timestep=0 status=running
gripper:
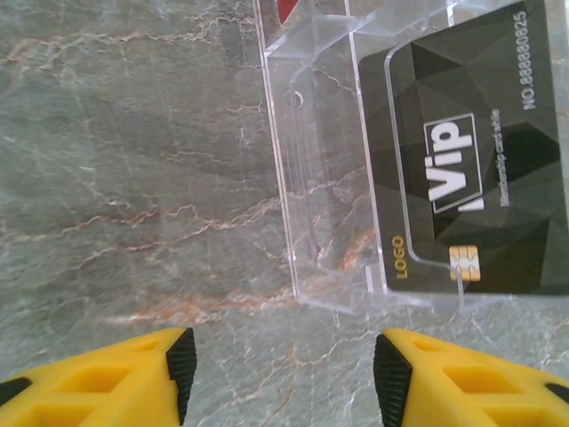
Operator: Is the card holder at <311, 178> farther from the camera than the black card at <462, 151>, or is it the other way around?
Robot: the card holder
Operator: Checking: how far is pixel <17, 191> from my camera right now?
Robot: about 10.3 centimetres
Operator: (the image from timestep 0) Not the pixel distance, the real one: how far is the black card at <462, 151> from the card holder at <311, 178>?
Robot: about 5.7 centimetres
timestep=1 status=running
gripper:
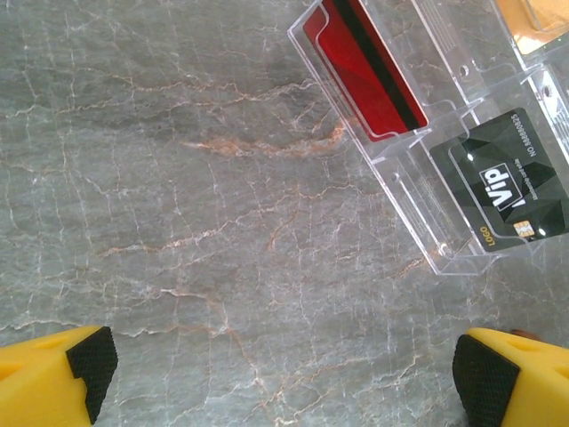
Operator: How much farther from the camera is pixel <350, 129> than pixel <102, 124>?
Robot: about 5.7 centimetres
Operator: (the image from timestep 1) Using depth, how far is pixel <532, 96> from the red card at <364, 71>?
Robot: about 9.7 centimetres
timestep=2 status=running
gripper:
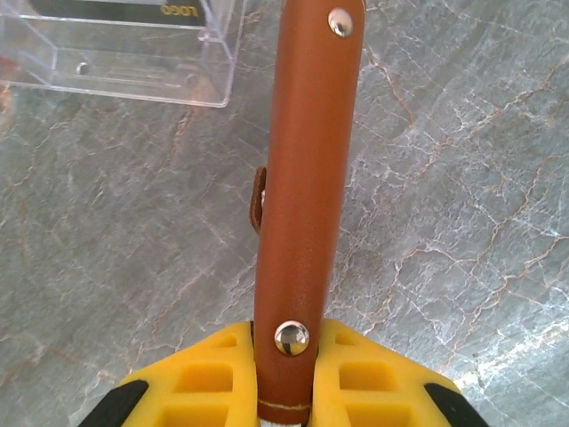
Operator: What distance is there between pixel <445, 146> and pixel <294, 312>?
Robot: about 11.8 centimetres
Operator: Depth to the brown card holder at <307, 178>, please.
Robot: about 6.7 centimetres
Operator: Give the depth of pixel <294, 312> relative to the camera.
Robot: about 6.9 centimetres
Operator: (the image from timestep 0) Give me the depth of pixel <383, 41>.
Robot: about 12.8 centimetres
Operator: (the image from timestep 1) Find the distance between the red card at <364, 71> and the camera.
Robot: about 19.7 centimetres
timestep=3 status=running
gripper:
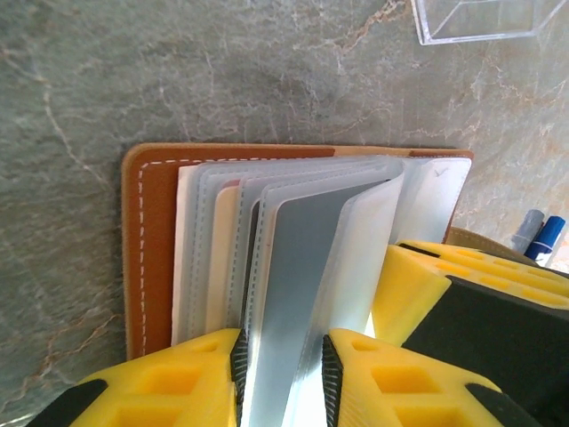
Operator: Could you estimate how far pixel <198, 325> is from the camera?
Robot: about 8.8 centimetres
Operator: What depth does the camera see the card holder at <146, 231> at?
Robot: about 7.4 centimetres
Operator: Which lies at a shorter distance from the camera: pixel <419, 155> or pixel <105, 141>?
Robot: pixel <105, 141>
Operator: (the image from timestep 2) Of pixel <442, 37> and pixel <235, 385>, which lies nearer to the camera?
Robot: pixel <235, 385>
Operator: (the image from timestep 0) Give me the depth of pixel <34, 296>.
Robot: about 10.4 centimetres
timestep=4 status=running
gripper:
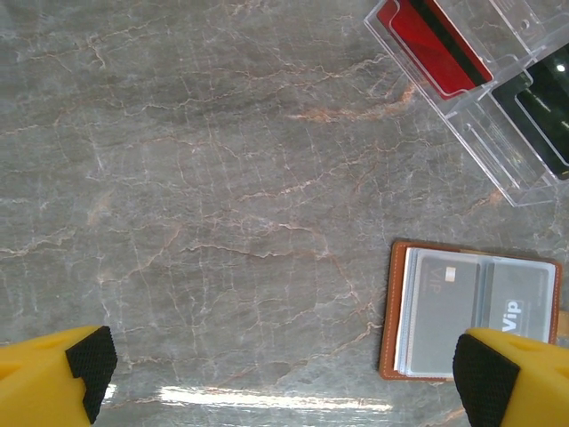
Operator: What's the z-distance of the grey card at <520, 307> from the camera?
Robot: about 27.8 centimetres
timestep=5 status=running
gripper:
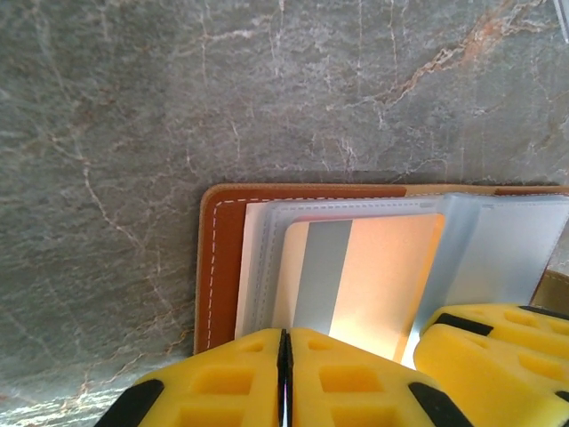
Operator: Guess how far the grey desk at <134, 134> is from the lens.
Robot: about 6.7 centimetres
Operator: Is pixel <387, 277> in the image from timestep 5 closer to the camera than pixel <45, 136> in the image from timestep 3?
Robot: no
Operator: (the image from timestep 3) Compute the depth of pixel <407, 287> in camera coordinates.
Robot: about 11.4 centimetres
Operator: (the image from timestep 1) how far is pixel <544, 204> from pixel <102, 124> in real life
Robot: about 25.3 centimetres
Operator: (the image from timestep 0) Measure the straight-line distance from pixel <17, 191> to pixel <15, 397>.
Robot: about 6.7 centimetres
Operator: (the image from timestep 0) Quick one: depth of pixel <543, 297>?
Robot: about 10.4 centimetres
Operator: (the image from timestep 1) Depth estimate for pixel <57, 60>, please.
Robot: about 16.7 centimetres
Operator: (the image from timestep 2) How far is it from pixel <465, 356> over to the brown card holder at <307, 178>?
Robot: about 12.8 centimetres
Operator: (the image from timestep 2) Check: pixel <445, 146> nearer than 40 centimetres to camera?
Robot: yes
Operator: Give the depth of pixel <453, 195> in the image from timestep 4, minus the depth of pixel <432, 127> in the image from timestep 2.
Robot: 12.8 centimetres
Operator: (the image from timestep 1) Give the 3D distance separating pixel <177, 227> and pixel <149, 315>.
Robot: about 4.8 centimetres
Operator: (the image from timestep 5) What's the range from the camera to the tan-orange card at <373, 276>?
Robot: about 9.9 centimetres
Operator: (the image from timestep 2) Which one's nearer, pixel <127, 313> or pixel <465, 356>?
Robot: pixel <465, 356>
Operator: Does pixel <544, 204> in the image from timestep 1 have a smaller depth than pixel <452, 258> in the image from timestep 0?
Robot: no
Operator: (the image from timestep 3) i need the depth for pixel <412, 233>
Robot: about 15.3 centimetres
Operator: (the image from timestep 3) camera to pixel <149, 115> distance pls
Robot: about 6.8 centimetres
